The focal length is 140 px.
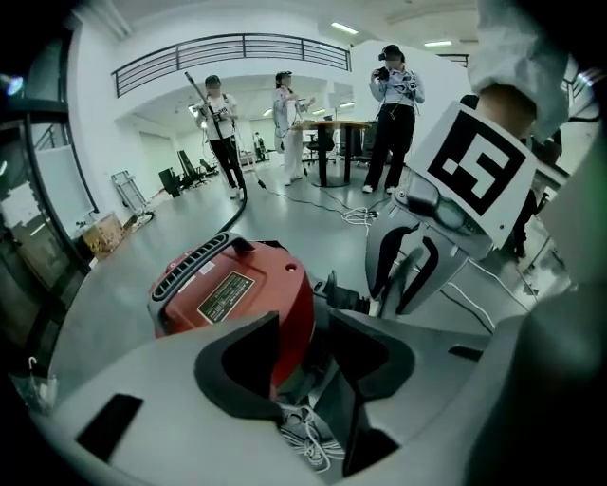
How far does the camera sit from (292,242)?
904mm

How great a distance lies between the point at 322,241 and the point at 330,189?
3.381 ft

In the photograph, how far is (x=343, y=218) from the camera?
3.544 ft

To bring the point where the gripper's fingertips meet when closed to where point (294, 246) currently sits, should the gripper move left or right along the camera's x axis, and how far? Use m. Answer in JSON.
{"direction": "left", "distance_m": 0.066}

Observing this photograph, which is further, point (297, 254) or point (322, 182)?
point (322, 182)

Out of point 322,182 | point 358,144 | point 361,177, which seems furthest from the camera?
point 358,144

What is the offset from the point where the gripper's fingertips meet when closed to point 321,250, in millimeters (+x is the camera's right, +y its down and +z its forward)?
(92, -4, 717)

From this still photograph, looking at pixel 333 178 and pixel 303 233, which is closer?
pixel 303 233

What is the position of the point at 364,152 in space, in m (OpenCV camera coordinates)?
(1.479, -2.183, 2.999)

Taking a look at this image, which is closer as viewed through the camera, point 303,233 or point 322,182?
point 303,233

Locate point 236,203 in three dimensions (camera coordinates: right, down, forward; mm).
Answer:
(-811, -460, 1598)

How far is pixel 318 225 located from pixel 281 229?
27.4 cm

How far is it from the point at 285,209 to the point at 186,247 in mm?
934

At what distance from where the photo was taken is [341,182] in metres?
1.83

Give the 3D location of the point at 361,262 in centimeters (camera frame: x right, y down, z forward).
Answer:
(30.5, 11.0, 71.9)

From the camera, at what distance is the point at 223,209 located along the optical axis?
1.51 metres

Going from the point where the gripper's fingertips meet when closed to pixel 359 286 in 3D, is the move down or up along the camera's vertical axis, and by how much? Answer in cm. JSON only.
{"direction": "down", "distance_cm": 14.8}

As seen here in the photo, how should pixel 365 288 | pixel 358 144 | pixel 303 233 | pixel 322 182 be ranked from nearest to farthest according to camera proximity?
pixel 365 288 < pixel 303 233 < pixel 322 182 < pixel 358 144

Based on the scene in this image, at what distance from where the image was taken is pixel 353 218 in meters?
1.07

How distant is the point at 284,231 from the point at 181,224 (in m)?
1.32

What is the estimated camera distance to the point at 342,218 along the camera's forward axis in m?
1.08

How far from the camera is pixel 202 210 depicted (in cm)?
160.4

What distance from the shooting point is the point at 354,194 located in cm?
149.5

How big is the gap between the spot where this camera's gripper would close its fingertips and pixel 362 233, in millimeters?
893

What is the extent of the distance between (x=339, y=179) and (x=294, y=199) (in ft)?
2.95

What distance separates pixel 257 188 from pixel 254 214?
934 millimetres

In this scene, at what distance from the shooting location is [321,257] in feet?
2.54
